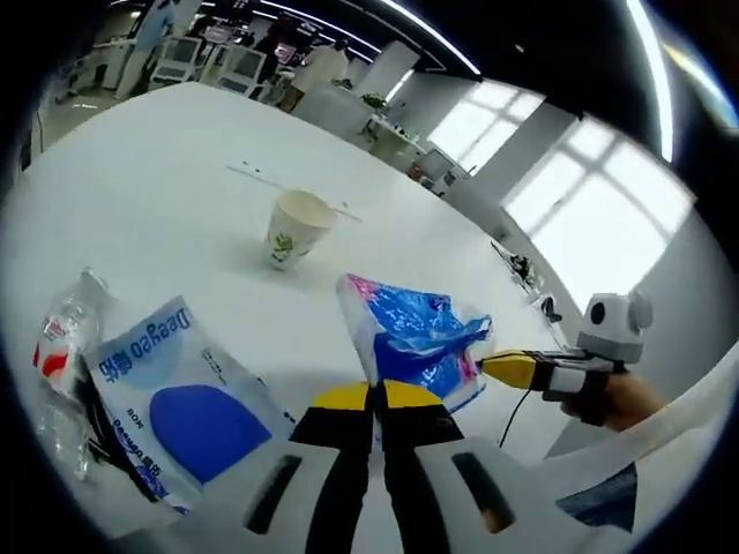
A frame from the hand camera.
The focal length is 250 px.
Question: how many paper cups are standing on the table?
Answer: There is one paper cup on the table.

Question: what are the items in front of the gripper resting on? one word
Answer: Table

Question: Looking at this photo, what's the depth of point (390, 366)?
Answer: Point (390, 366) sits about 0.123 meters away.

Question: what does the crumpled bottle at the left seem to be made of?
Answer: Clear plastic

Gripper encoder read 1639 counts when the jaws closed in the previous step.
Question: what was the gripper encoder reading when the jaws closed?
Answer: 1639 counts

